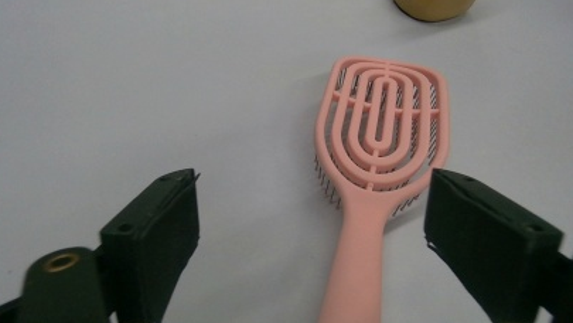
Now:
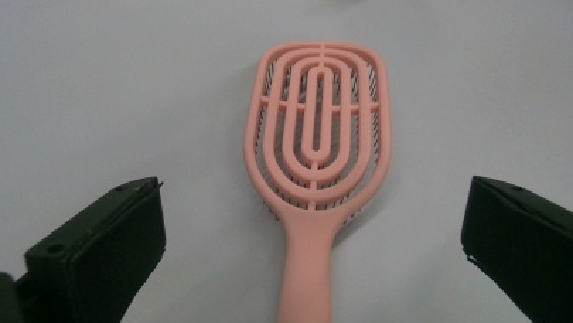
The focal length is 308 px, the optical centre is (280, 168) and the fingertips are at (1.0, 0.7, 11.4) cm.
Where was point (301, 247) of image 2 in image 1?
[358, 220]
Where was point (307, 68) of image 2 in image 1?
[374, 77]
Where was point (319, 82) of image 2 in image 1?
[383, 90]
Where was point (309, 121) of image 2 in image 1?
[373, 118]
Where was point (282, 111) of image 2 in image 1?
[350, 107]
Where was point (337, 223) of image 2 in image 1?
[391, 205]
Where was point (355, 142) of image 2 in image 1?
[414, 140]
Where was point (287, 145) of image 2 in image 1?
[353, 133]
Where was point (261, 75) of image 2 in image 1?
[334, 76]
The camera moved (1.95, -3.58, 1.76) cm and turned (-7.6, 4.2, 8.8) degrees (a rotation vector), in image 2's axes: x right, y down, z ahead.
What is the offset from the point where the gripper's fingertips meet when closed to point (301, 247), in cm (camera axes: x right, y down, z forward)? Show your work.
In image 1: (358, 220)
Lens distortion: small
With the camera's turn undone = (358, 220) rotated by (7.6, -4.2, -8.8) degrees = (337, 168)
Shift in y = 168 - 247 = -79 px
Pixels from centre = 168 - 168 = 0 px
Depth = (focal length * move down - pixels from centre * move ahead) / shift = (308 * (-3.58) - 0 * 1.76) / (-79) = (-1102.64 - 0) / (-79) = -1102.64 / (-79) = 14.0 cm
Right of the camera = (x - centre x) * depth / focal length = (301 - 280) * 14.0 / 308 = 1.0 cm
Down from the camera = (y - centre y) * depth / focal length = (247 - 168) * 14.0 / 308 = 3.6 cm
Offset = (right, down, depth) - fingertips = (1.0, 3.6, 14.0) - (1.0, 0.7, 11.4) = (0.0, 2.9, 2.6) cm
Between the fingers? no
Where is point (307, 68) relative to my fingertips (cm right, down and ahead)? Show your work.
In image 1: (374, 77)
Lens distortion: small
With the camera's turn undone = (374, 77) rotated by (7.6, -4.2, -8.8) degrees = (336, 20)
Shift in y = 20 - 68 = -48 px
Pixels from centre = 20 - 168 = -148 px
Depth = (focal length * move down - pixels from centre * move ahead) / shift = (308 * (-3.58) - (-148) * 1.76) / (-48) = (-1102.64 - (-260.48)) / (-48) = -842.16 / (-48) = 17.5 cm
Right of the camera = (x - centre x) * depth / focal length = (307 - 280) * 17.5 / 308 = 1.5 cm
Down from the camera = (y - centre y) * depth / focal length = (68 - 168) * 17.5 / 308 = -5.7 cm
Offset = (right, down, depth) - fingertips = (1.5, -5.7, 17.5) - (1.0, 0.7, 11.4) = (0.5, -6.4, 6.1) cm
Between the fingers? no
